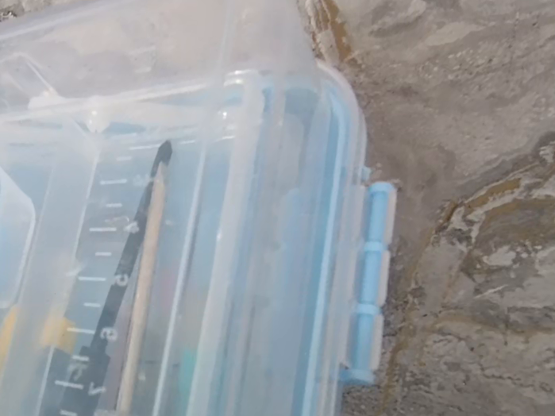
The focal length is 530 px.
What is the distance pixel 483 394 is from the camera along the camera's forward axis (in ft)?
0.646

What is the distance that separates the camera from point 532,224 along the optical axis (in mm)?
219

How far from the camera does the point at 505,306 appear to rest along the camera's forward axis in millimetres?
208

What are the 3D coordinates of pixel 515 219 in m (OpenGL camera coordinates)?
(0.074, -0.006, -0.221)

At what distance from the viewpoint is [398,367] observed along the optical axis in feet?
0.673

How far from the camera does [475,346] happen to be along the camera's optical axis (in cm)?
20.4

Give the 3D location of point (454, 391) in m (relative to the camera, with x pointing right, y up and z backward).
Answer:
(0.055, -0.058, -0.199)

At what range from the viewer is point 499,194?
0.226 metres

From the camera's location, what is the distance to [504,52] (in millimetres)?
251

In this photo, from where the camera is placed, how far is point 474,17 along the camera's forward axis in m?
0.260

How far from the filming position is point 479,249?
0.717 feet
